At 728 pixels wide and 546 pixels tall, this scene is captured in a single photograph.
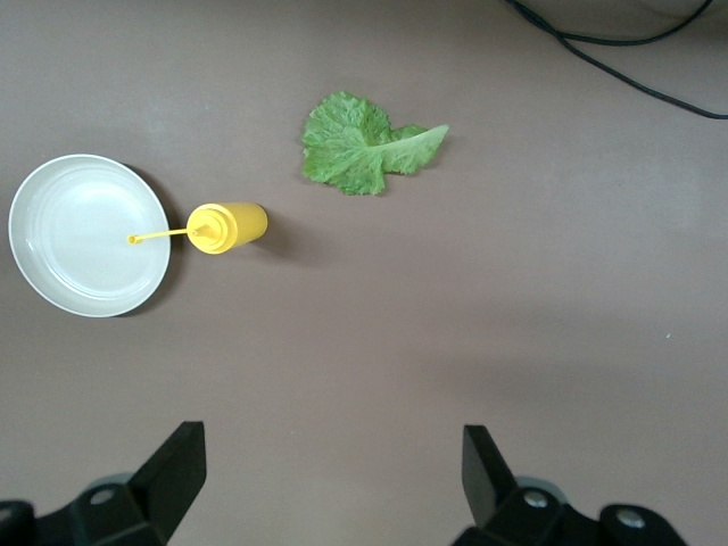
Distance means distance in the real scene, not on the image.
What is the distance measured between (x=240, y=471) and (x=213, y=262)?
29.5cm

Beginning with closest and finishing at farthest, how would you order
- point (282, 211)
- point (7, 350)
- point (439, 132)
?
1. point (439, 132)
2. point (282, 211)
3. point (7, 350)

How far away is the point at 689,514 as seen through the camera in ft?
1.988

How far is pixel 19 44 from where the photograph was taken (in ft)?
1.716

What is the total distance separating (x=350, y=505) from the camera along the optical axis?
0.615m

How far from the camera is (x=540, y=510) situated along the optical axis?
10.0 centimetres

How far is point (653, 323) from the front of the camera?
22.20 inches

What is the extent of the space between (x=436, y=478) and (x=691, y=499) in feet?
1.157

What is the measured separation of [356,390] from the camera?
58.6cm

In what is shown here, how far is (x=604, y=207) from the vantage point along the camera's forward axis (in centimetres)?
54.1

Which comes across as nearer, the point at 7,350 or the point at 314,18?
the point at 314,18

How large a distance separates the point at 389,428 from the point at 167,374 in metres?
0.307

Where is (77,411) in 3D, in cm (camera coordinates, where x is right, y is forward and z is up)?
(-39.7, 59.9, -18.8)

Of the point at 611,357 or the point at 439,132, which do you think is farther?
the point at 611,357

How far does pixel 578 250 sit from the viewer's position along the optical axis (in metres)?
0.550

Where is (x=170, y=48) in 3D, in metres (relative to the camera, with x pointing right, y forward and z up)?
(-0.235, 0.520, 0.270)

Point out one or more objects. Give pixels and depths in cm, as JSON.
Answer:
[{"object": "green lettuce leaf", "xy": [364, 145], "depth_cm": 51.3}]

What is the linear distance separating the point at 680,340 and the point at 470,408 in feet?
0.940
